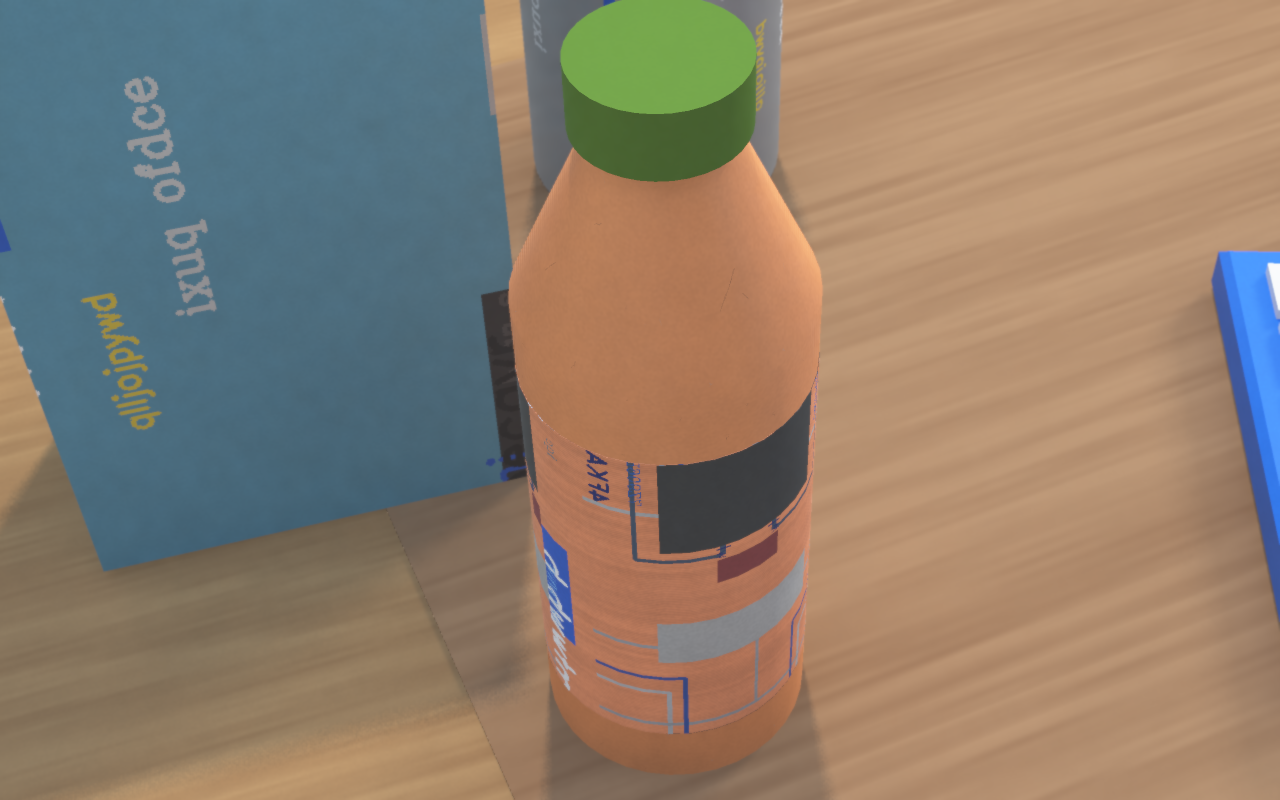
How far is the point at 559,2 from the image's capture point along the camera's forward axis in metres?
0.46

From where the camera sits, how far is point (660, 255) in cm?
30.2

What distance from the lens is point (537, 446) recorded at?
340mm

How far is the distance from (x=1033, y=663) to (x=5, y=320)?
270 mm

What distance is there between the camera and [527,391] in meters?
0.33

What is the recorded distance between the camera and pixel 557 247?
312 millimetres

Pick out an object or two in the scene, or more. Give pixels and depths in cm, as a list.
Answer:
- bottle [668, 397]: 31.2 cm

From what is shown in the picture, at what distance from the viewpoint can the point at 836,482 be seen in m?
0.45

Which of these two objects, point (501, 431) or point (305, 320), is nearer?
point (305, 320)

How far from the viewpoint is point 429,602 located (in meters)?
0.42

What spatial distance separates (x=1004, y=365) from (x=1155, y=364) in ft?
0.12

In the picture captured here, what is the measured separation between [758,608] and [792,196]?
0.593 ft

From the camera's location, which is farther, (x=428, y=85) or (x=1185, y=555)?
(x=1185, y=555)

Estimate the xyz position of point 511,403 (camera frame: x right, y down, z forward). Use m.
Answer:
(-0.029, 0.001, 0.430)

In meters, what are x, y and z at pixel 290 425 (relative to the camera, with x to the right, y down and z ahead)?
(-0.075, 0.005, 0.416)

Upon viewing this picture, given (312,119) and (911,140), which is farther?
(911,140)

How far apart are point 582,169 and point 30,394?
22.3cm

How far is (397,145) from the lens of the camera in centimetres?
37.0
